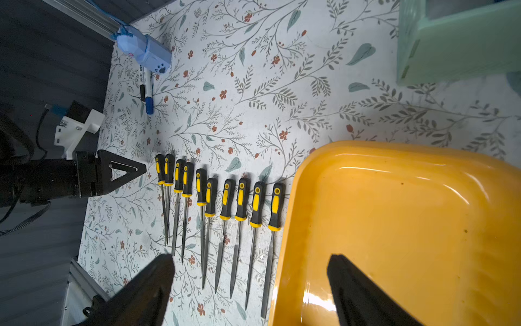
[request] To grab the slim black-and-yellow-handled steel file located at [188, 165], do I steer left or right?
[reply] left
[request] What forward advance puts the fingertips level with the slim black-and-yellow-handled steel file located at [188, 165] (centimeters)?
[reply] 24.3 cm
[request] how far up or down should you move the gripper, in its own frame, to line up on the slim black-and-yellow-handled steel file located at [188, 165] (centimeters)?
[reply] down: 7.7 cm
